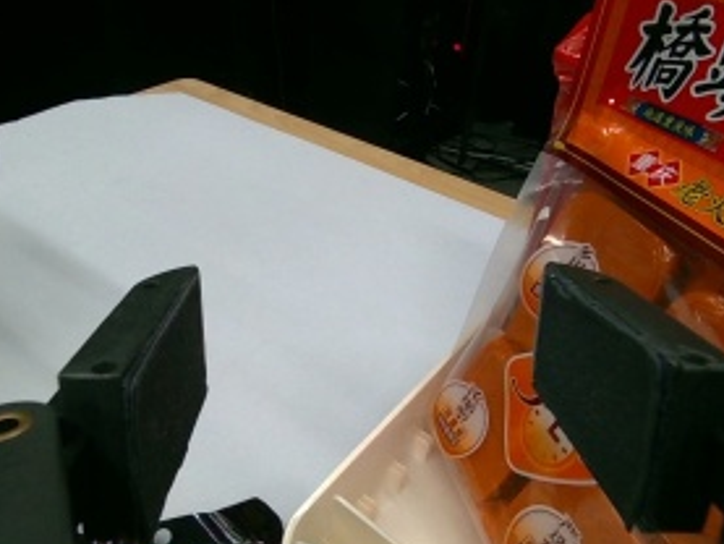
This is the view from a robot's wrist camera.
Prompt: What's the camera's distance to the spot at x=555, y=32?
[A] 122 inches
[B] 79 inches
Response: [B] 79 inches

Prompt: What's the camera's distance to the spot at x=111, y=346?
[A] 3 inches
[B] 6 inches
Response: [A] 3 inches

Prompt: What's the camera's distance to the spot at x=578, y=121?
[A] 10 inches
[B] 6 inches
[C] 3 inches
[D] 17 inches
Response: [A] 10 inches

